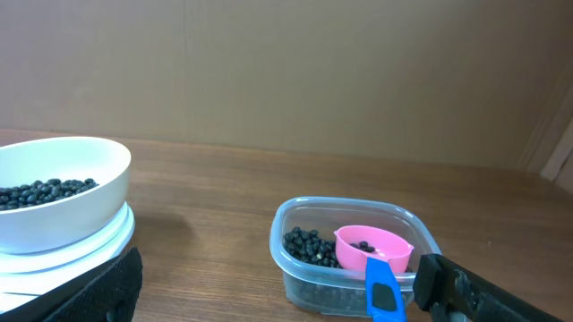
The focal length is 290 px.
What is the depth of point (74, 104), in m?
0.616
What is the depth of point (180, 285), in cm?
30.3
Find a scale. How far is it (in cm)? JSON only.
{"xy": [34, 272], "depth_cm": 27.1}
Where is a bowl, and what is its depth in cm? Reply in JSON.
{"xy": [42, 227], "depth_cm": 25.2}
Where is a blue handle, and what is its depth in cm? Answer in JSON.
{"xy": [385, 303], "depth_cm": 19.3}
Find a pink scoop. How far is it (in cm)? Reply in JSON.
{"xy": [389, 249], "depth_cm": 31.4}
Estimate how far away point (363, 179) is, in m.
0.544
